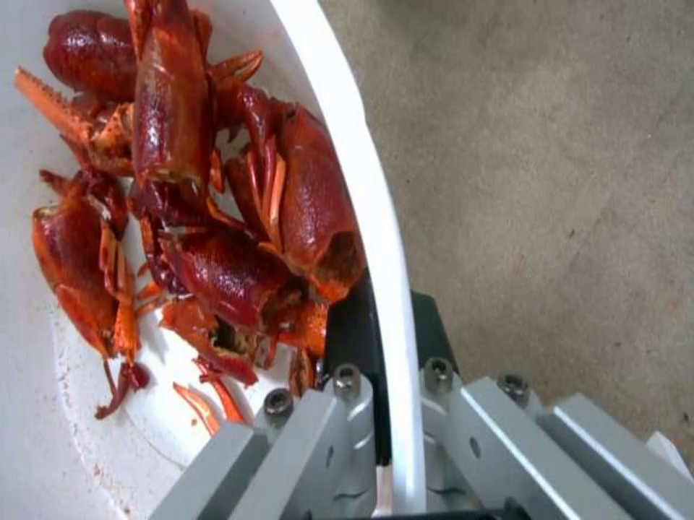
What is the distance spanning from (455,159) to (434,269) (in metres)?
0.17

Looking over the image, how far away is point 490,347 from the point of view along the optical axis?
70.8cm

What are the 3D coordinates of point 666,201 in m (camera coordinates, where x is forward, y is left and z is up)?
(0.579, -0.529, 0.071)

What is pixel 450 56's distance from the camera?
2.261ft

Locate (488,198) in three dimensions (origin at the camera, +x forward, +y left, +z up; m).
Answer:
(0.684, -0.275, 0.089)

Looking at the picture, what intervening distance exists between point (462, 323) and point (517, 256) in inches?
5.75

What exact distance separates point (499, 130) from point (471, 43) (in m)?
0.14

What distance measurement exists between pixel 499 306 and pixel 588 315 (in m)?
0.15

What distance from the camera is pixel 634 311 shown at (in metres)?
0.61

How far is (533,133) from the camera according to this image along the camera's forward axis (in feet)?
2.12

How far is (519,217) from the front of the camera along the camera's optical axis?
0.67 metres

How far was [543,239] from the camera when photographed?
65.2 centimetres

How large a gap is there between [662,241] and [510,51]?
0.35m

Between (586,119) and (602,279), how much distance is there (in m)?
0.21

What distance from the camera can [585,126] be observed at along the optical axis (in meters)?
0.61

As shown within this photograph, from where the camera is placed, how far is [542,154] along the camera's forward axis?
0.64 metres

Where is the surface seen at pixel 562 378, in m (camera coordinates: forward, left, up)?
(0.662, -0.408, -0.168)

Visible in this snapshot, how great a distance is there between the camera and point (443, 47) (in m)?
0.69
